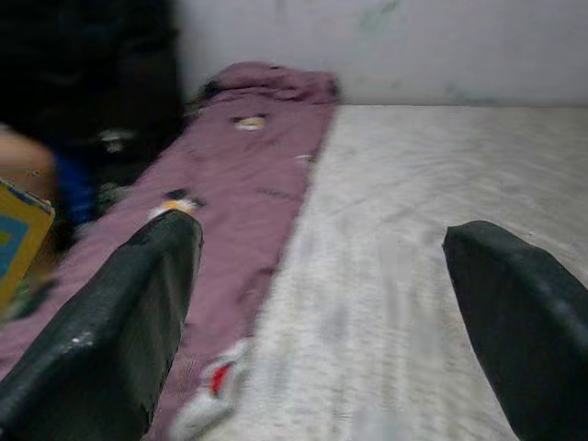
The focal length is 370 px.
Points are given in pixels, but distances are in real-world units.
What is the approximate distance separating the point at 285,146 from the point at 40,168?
64.5cm

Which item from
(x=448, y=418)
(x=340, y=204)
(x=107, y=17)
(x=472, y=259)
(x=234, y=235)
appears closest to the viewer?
(x=472, y=259)

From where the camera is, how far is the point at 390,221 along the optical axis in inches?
31.13

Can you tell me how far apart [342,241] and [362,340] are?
0.764ft

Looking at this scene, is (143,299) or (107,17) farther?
(107,17)

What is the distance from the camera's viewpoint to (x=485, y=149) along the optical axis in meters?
1.043

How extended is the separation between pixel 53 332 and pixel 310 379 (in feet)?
1.642

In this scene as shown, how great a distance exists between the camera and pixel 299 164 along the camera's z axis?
3.093 ft

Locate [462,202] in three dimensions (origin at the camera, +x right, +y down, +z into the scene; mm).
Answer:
(373, -32, 837)

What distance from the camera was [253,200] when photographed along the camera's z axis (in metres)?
0.839

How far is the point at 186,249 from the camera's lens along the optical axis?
3.48 inches

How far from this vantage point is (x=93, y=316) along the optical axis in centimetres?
5.8

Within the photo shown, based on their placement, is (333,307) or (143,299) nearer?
(143,299)

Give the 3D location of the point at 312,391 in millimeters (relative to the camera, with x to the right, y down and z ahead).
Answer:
(23, 231, 496)

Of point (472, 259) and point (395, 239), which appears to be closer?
point (472, 259)

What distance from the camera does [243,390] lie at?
19.79 inches

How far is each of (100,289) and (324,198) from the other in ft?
2.675

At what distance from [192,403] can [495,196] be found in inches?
29.70

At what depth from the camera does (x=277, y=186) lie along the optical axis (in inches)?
34.57

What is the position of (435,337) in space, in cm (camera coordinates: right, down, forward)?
(20.6, 17.9, 55.5)

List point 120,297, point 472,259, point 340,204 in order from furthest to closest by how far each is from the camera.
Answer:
point 340,204, point 472,259, point 120,297

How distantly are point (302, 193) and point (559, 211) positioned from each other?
548mm

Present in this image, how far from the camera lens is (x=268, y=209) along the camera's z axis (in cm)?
80.8
